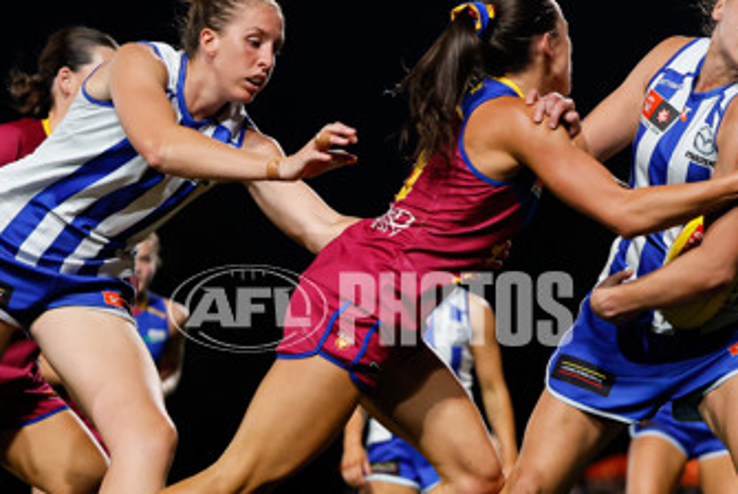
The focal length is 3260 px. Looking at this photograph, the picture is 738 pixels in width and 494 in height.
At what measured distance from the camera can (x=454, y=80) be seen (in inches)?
373

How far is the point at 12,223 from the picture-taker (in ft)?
33.2

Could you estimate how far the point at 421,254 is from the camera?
963 centimetres

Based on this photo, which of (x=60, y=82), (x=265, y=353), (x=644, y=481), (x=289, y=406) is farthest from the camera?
(x=265, y=353)

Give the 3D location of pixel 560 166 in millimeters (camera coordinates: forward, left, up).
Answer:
(9099, -534, 224)

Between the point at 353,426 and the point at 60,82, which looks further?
the point at 353,426

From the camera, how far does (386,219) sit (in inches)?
388

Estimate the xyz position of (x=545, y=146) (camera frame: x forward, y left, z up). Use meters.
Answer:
(9.12, -0.49, 0.28)

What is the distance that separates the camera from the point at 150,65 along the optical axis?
394 inches

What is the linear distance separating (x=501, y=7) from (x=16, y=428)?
2917 millimetres

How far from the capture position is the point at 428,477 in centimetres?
1818

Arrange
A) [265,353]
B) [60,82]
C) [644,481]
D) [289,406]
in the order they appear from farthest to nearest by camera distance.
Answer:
[265,353] > [644,481] > [60,82] > [289,406]

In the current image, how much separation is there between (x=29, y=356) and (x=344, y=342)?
2.60 metres

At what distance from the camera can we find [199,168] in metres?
9.20

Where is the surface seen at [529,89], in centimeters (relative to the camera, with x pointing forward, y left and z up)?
(964, -47, 46)

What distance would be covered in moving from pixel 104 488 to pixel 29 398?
1743 millimetres

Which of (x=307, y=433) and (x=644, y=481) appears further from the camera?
(x=644, y=481)

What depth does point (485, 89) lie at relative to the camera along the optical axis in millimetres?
9533

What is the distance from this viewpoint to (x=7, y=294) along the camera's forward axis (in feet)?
32.8

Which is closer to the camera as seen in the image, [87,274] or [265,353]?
[87,274]

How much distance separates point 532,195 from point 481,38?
0.50 m

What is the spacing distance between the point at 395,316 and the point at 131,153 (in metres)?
1.09

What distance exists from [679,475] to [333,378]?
259 inches
